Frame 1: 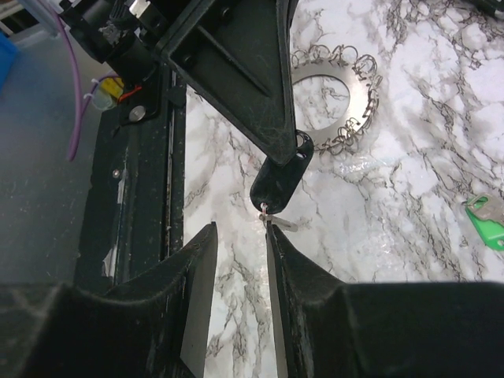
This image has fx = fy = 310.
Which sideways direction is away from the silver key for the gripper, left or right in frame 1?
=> left
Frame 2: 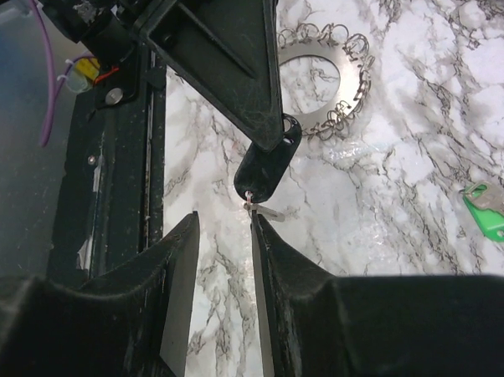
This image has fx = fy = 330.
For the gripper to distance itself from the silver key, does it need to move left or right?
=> left
